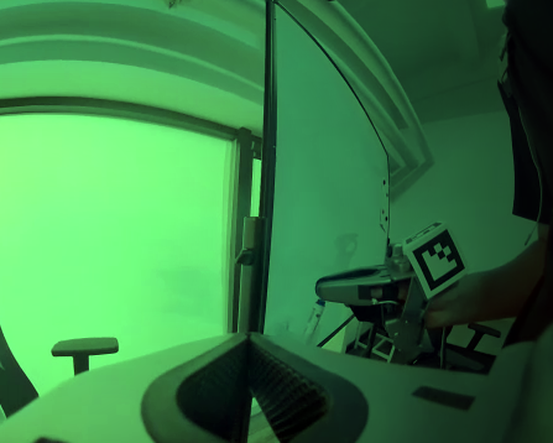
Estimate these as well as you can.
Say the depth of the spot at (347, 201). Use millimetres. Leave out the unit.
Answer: 545
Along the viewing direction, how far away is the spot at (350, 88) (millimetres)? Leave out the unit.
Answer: 674
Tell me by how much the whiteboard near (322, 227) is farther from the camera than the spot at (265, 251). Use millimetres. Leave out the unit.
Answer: 149
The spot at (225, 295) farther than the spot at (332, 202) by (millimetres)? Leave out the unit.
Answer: 627
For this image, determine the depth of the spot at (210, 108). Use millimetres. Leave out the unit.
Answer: 915
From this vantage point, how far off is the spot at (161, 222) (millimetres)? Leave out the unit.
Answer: 882
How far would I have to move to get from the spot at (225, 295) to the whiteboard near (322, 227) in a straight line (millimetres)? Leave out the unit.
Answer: 911
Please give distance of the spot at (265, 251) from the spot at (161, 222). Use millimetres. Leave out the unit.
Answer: 856
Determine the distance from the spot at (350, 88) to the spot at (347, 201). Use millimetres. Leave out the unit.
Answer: 499
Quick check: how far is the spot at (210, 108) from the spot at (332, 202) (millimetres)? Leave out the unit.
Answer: 876
